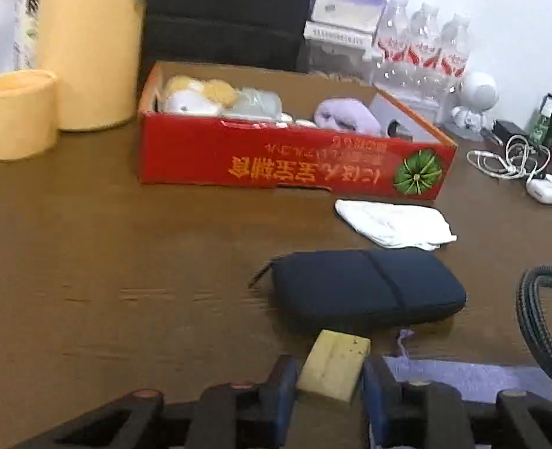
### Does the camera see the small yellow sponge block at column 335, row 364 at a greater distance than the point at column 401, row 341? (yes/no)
No

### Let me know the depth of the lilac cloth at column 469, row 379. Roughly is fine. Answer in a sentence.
The depth is 25 centimetres.

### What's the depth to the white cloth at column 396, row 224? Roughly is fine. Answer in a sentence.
Its depth is about 39 centimetres.

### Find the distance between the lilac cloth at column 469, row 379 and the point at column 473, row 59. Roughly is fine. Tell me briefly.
Best guess: 71 centimetres.

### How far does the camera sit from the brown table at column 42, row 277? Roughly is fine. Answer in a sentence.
The camera is 28 centimetres from the brown table at column 42, row 277.

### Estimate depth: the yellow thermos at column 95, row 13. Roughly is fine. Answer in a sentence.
Its depth is about 42 centimetres.

